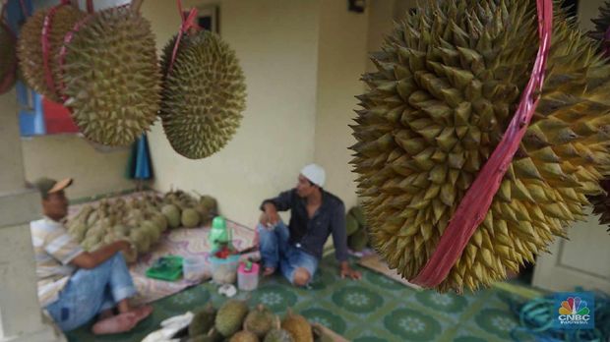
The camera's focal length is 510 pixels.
which nearer the durian pile located at x=139, y=220 vs the man wearing gray cap located at x=81, y=272: the man wearing gray cap
